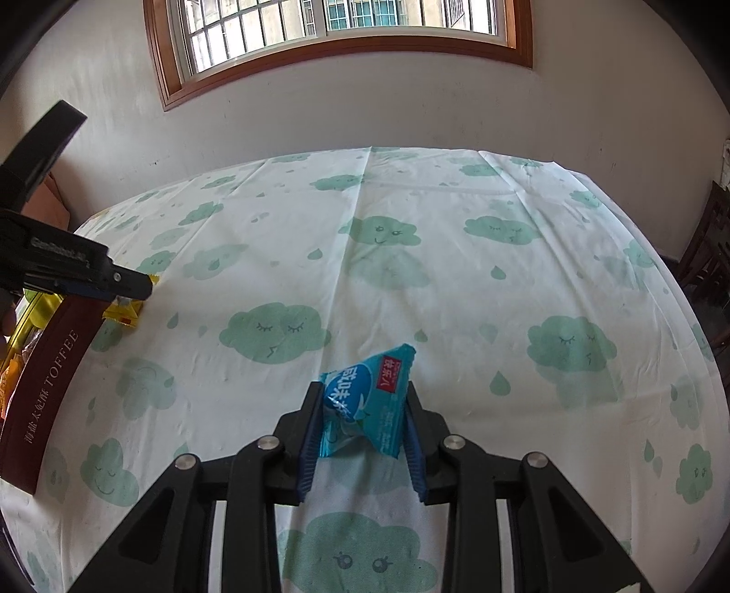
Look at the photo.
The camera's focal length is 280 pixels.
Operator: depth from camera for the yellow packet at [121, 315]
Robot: From the viewpoint of this photo, the yellow packet at [121, 315] is 6.7 in away.
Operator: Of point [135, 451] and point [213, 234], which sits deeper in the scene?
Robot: Depth comparison of point [135, 451] and point [213, 234]: the farther is point [213, 234].
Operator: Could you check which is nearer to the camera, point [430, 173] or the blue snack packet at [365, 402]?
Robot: Of point [430, 173] and the blue snack packet at [365, 402], the lower depth value goes to the blue snack packet at [365, 402].
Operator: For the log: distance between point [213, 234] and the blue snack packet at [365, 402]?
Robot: The straight-line distance between point [213, 234] and the blue snack packet at [365, 402] is 9.7 in.
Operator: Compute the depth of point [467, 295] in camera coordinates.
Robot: The distance from the camera to point [467, 295] is 6.5 in.
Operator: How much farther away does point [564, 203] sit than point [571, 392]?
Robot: Taking point [571, 392] as the reference, point [564, 203] is farther away by 5.2 in.
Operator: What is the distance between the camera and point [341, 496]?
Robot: Point [341, 496] is at a depth of 3.9 in.
